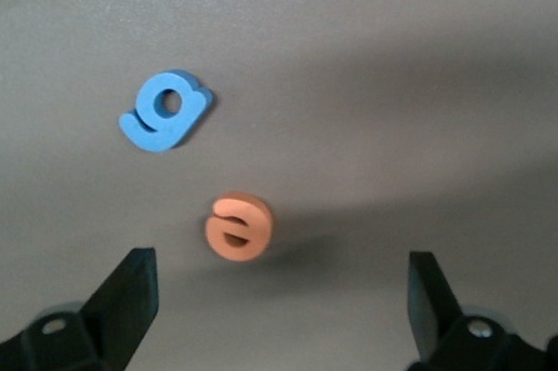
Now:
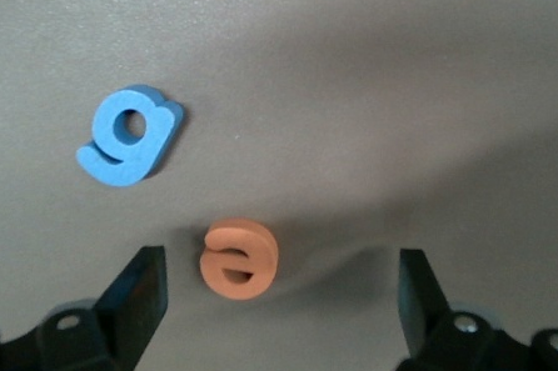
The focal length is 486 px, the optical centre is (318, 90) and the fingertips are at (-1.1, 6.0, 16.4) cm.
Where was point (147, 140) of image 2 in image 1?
[179, 116]
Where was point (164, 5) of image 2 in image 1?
[211, 8]
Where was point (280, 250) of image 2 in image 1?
[274, 224]
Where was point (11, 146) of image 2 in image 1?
[64, 103]
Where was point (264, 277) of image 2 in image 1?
[257, 245]
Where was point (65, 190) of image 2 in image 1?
[102, 147]
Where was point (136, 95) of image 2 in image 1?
[177, 78]
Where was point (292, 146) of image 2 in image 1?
[298, 140]
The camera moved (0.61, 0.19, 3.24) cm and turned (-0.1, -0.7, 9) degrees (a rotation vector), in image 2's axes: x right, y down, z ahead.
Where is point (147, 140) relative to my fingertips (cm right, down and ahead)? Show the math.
Match in image 1: (179, 116)
Lens distortion: small
With the camera's turn undone = (179, 116) rotated by (0.1, 0.7, -9) degrees = (191, 136)
Shift in x = 191 - 147 = 44 px
Pixels from centre = 191 - 318 = -127 px
Depth = (focal length · move right - pixels from centre · move ahead) / shift = (486 · 0.61 - (-127) · 3.24) / 44 = (296.46 - (-411.48)) / 44 = 707.94 / 44 = 16.1 cm
Right of the camera = (x - centre x) · depth / focal length = (147 - 318) · 16.1 / 486 = -5.7 cm
Down from the camera = (y - centre y) · depth / focal length = (140 - 90) · 16.1 / 486 = 1.7 cm
Offset = (right, down, depth) - fingertips = (-5.7, 1.7, 16.1) - (-1.1, 6.0, 16.4) = (-4.6, -4.3, -0.3) cm
Between the fingers? no
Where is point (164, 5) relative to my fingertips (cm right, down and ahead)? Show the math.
Match in image 1: (211, 8)
Lens distortion: small
With the camera's turn undone = (211, 8) rotated by (0.1, 0.7, -9) degrees = (206, 25)
Shift in x = 206 - 164 = 42 px
Pixels from centre = 206 - 318 = -112 px
Depth = (focal length · move right - pixels from centre · move ahead) / shift = (486 · 0.61 - (-112) · 3.24) / 42 = (296.46 - (-362.88)) / 42 = 659.34 / 42 = 15.7 cm
Right of the camera = (x - centre x) · depth / focal length = (164 - 318) · 15.7 / 486 = -5.0 cm
Down from the camera = (y - centre y) · depth / focal length = (5 - 90) · 15.7 / 486 = -2.7 cm
Offset = (right, down, depth) - fingertips = (-5.0, -2.7, 15.7) - (-1.1, 6.0, 16.4) = (-3.9, -8.7, -0.7) cm
Between the fingers? no
